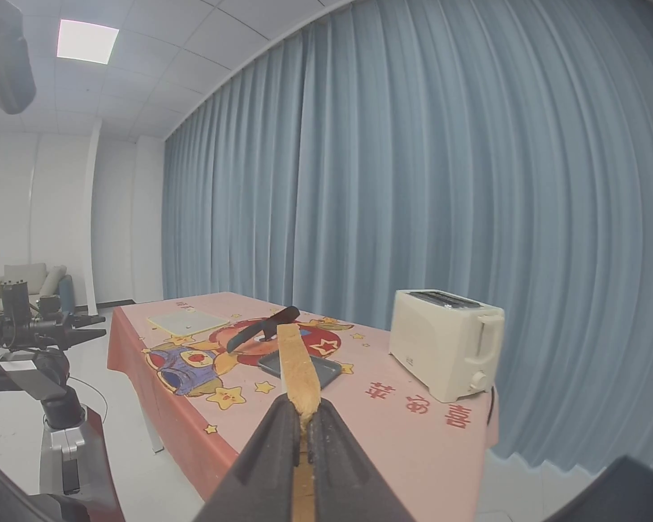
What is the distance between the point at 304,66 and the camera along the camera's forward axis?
1510 mm

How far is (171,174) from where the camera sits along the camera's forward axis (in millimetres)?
3009

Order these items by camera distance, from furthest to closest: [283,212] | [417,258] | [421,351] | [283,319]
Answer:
[283,212]
[417,258]
[283,319]
[421,351]

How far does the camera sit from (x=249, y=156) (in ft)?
6.130

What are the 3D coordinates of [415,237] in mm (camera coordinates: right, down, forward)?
(439, -119, 1124)

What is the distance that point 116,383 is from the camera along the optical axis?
3.925ft

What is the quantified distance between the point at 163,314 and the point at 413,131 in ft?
4.686

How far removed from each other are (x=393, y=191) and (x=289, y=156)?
32.08 inches

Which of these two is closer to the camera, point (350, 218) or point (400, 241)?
point (400, 241)

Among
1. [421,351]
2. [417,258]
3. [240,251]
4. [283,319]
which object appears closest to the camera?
[421,351]

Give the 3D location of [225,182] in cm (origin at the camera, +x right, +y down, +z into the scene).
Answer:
(-96.5, -77.5, 208.5)

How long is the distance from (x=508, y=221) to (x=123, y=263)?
4.703 meters

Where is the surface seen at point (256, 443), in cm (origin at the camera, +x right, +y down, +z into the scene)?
(-2.0, 5.6, 5.6)

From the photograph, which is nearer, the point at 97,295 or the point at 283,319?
the point at 283,319

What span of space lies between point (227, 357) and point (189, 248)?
8.547 feet

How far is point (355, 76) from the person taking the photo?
4.085 ft

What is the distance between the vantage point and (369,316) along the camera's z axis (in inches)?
51.25

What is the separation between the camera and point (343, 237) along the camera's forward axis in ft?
4.682

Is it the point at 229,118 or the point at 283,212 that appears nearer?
the point at 283,212

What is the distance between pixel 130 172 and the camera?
10.099ft

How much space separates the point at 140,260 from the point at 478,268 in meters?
4.220

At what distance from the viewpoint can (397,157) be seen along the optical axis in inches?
45.47

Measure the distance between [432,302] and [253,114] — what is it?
7.156ft
